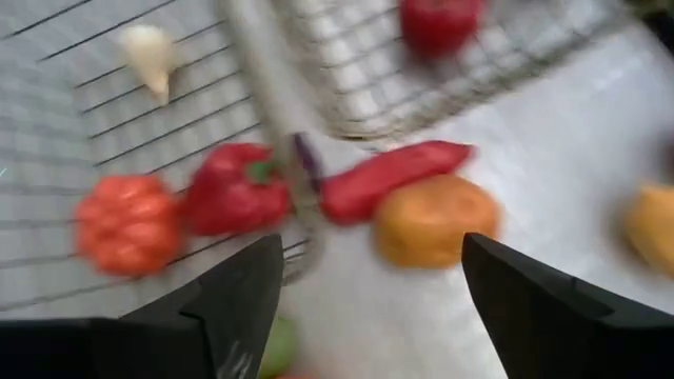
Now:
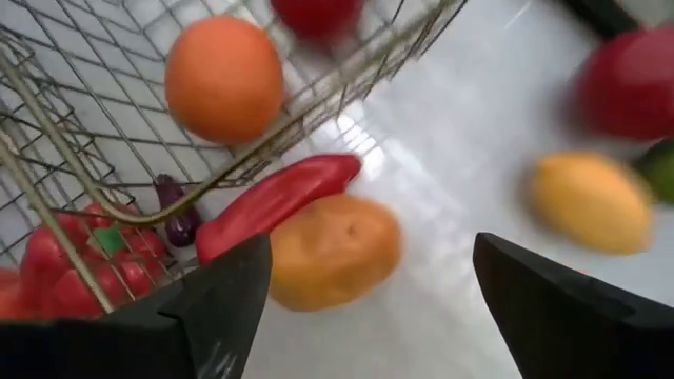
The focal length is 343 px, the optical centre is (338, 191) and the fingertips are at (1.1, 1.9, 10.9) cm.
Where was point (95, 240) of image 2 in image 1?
[248, 169]
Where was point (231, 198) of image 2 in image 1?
[357, 160]
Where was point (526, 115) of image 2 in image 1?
[626, 155]
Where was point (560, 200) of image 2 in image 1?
[657, 228]
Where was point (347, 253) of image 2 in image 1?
[457, 222]
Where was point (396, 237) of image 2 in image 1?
[494, 224]
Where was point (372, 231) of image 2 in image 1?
[478, 210]
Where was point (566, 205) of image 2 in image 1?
[662, 233]
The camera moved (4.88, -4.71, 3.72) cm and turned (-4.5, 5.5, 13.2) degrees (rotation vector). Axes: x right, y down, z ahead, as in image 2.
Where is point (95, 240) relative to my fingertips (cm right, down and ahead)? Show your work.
In image 1: (248, 169)
Lens distortion: small
Without the rotation = (248, 169) rotated by (4.5, -5.5, -13.2) degrees = (205, 167)
Shift in x = 205 - 95 = 110 px
Pixels from centre = 205 - 338 = -133 px
Depth = (focal length · move right - pixels from centre · move ahead) / shift = (343 · 4.88 - (-133) · 3.72) / 110 = (1673.84 - (-494.76)) / 110 = 2168.6 / 110 = 19.7 cm
Right of the camera ≈ -14.2 cm
Down from the camera ≈ 2.9 cm
From the fingertips = (right, down, depth) - fingertips = (-14.2, 2.9, 19.7) - (1.1, 1.9, 10.9) = (-15.3, 1.0, 8.8) cm
If I closed now, would that point be between the fingertips? no
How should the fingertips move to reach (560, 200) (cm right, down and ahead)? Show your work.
In image 1: (657, 228)
Lens distortion: small
Without the rotation = (657, 228) rotated by (4.5, -5.5, -13.2) degrees = (598, 135)
Shift in y = 135 - 200 = -65 px
Pixels from centre = 135 - 191 = -56 px
Depth = (focal length · move down - pixels from centre · move ahead) / shift = (343 · (-4.71) - (-56) · 3.72) / (-65) = (-1615.53 - (-208.32)) / (-65) = -1407.21 / (-65) = 21.6 cm
Right of the camera ≈ 14.1 cm
Down from the camera ≈ 0.6 cm
From the fingertips = (right, down, depth) - fingertips = (14.1, 0.6, 21.6) - (1.1, 1.9, 10.9) = (13.0, -1.3, 10.7) cm
If I closed now, would that point be between the fingertips? no
